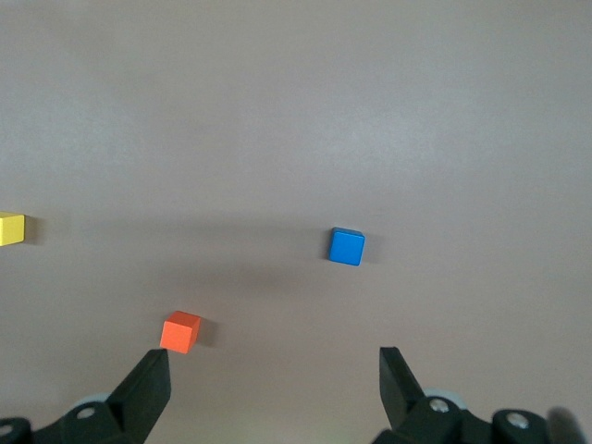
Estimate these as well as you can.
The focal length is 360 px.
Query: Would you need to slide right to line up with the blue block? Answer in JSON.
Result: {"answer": true}
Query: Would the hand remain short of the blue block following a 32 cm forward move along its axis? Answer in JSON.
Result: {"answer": true}
